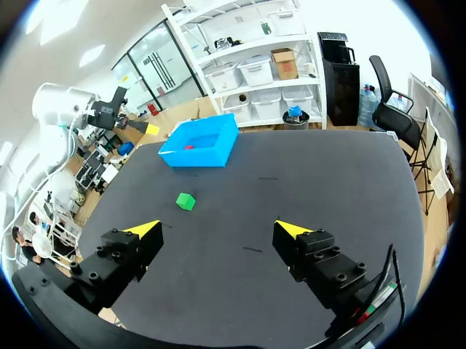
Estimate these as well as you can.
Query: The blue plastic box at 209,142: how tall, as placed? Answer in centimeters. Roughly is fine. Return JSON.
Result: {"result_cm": 7}
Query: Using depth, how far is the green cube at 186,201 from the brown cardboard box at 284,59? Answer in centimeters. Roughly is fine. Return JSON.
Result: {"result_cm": 128}
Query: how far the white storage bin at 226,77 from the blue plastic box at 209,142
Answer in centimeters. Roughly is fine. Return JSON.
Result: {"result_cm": 106}
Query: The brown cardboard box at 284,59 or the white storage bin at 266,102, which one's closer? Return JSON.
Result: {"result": "brown cardboard box"}
